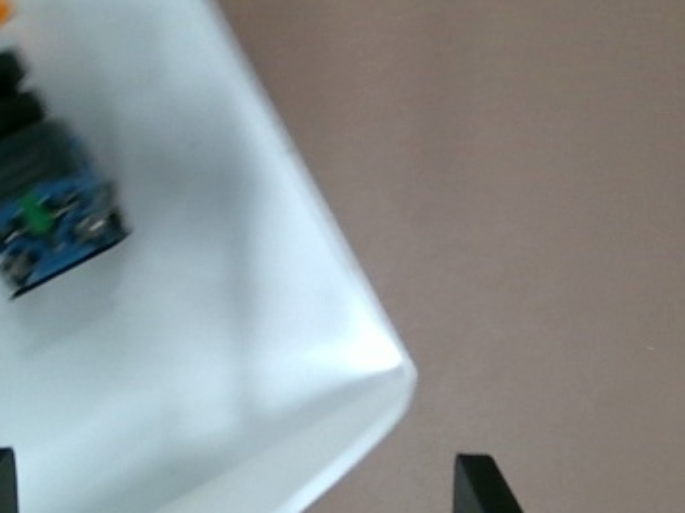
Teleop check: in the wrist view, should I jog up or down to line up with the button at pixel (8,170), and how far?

6.3 cm up

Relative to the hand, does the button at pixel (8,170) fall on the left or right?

Left

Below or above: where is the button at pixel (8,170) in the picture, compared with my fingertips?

Above

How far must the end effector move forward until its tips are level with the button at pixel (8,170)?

4.6 cm

